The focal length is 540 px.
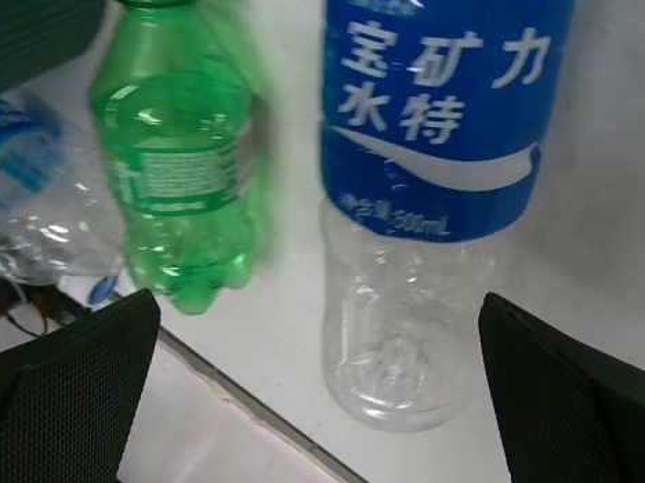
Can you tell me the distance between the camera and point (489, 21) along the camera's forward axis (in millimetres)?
116

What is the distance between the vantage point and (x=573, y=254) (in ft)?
0.634

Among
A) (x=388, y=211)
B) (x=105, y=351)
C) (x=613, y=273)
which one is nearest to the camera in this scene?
(x=105, y=351)

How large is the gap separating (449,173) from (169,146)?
0.367 feet

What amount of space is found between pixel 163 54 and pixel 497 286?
0.157 metres

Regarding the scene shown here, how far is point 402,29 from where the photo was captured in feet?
0.393

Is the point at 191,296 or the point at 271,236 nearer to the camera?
the point at 191,296

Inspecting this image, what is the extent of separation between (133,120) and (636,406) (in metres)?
0.181

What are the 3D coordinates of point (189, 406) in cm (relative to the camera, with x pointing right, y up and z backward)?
(-11.3, -14.1, -46.5)

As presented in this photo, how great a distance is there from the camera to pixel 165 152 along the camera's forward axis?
20.2 cm

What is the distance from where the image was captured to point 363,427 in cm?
34.2

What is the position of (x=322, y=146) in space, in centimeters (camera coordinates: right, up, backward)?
(0.0, 2.7, -15.6)

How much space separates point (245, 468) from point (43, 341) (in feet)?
1.354

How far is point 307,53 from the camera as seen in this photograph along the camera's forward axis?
207 millimetres

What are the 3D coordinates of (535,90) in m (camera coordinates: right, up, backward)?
(0.051, 0.036, -0.127)

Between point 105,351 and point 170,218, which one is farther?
point 170,218

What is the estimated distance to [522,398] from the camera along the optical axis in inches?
4.43

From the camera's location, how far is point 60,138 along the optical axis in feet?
1.085

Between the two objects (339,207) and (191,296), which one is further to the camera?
(191,296)

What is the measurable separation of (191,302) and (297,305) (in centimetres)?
6.7

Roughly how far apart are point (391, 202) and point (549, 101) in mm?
47

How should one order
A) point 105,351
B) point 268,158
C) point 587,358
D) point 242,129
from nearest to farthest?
point 587,358, point 105,351, point 242,129, point 268,158

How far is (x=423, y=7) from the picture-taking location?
116 mm
